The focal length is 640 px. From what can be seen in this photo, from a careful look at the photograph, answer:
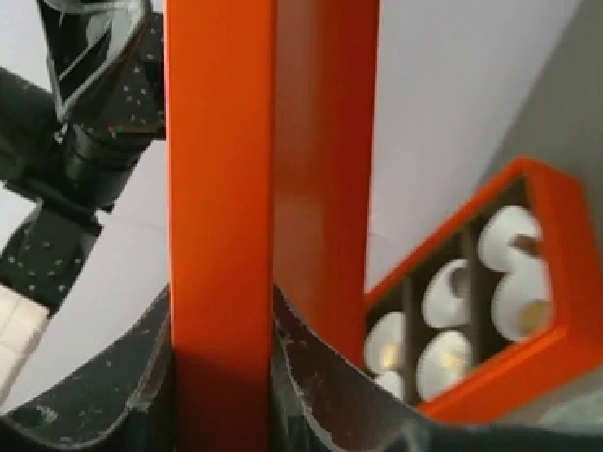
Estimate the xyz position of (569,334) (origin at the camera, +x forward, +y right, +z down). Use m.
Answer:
(0.489, 0.196, 0.079)

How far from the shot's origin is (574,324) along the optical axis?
19.30 inches

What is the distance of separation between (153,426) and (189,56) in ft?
0.164

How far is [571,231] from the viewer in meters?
0.560

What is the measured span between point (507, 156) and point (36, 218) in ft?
1.791

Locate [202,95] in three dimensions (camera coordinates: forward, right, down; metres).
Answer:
(0.090, -0.014, -0.019)

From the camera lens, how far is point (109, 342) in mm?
854

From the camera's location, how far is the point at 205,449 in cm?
10.2

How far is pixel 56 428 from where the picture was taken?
2.59 inches

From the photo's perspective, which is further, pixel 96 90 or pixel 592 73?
pixel 592 73

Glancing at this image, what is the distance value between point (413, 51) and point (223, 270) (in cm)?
76.4

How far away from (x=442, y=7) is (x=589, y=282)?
0.421 meters

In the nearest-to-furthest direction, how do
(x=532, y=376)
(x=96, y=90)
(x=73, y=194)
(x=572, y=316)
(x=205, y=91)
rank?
(x=205, y=91) < (x=96, y=90) < (x=73, y=194) < (x=572, y=316) < (x=532, y=376)

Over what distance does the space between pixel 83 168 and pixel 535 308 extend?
1.298ft

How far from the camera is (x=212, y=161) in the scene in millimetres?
92

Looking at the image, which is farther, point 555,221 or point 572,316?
point 555,221

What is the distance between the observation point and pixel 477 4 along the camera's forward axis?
80.6cm

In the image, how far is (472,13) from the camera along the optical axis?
0.808m

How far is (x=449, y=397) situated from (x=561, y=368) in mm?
101

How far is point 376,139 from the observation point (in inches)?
32.89

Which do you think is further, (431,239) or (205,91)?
(431,239)

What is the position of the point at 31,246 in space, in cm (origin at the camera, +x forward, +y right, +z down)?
(43.9, -19.3, 1.5)

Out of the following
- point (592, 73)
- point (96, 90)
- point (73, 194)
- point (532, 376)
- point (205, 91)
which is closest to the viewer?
point (205, 91)
